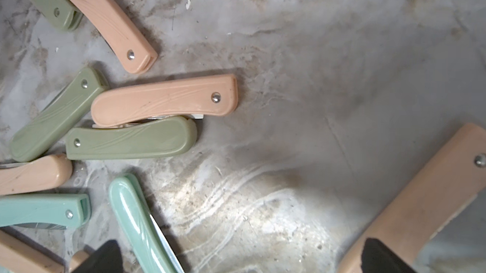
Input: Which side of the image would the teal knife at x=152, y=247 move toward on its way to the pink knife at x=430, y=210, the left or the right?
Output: right
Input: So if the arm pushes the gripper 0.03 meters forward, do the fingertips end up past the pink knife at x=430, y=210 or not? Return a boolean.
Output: true
